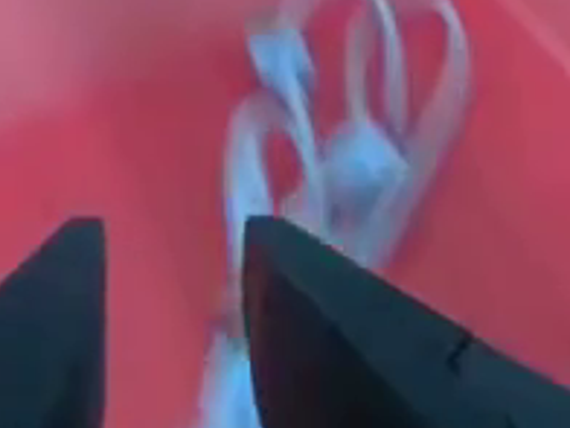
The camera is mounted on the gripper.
For the point at (484, 164) and the point at (300, 289), which is farther from the camera?

Of the point at (484, 164) and the point at (300, 289), the one sitting further away is the point at (484, 164).

For the point at (394, 391) and the point at (501, 208), which is farther from the camera?

Of the point at (394, 391) and the point at (501, 208), the one sitting further away is the point at (501, 208).

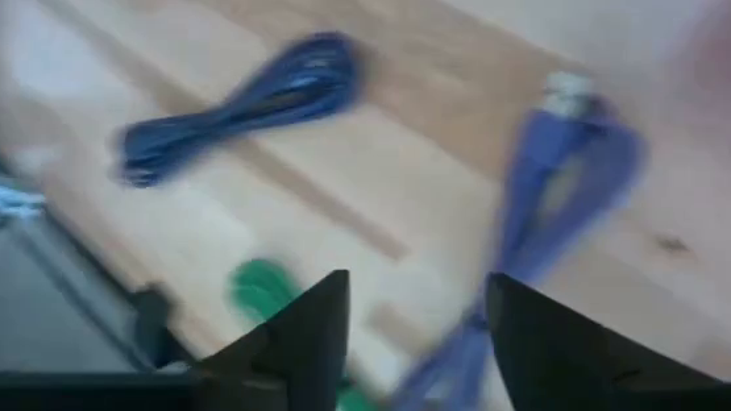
For the point at (457, 1) and the point at (667, 401), which is farther from the camera?

Of the point at (457, 1) and the point at (667, 401), the one sitting further away is the point at (457, 1).

For the point at (576, 203) and the point at (352, 407), which is farther from the camera?

Of the point at (576, 203) and the point at (352, 407), the one sitting further away is the point at (352, 407).

